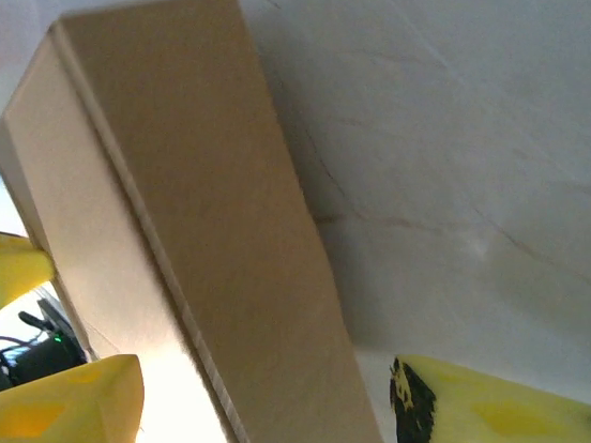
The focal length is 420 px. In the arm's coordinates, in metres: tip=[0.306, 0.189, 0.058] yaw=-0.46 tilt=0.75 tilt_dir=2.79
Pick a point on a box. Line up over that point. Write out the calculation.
Box: at (200, 207)
Where the gripper would land: (377, 275)
Error right in the image ≈ -0.023 m
Error up in the image ≈ 0.032 m
Image right, in the arm's axes = (cos(yaw), sin(yaw)) = (cos(-0.46), sin(-0.46)) = (0.896, -0.444)
Image up, in the arm's axes = (-sin(yaw), cos(yaw)) = (0.444, 0.896)
Move = error right · image right + error up · image up = -0.023 · (0.896, -0.444) + 0.032 · (0.444, 0.896) = (-0.006, 0.039) m
Target = tip + move = (0.306, 0.189) + (-0.006, 0.039) = (0.300, 0.228) m
Distance to move = √((-0.006)² + 0.039²) = 0.039 m
Lined up before moving (within 0.02 m)? 0.039 ≥ 0.02, so no
